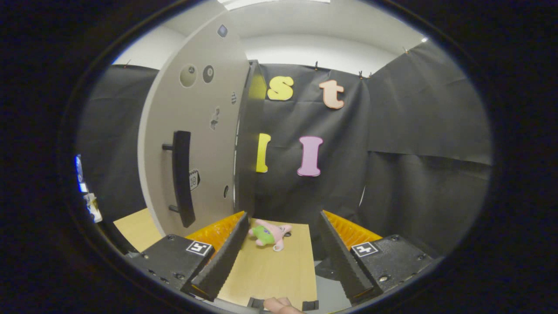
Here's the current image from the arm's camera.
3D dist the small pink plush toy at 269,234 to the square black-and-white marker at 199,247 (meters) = 0.677
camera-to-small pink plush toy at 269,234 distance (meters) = 0.642
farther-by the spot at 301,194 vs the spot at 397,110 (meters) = 0.426
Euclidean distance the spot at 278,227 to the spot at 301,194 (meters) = 0.393
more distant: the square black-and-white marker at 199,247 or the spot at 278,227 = spot at 278,227
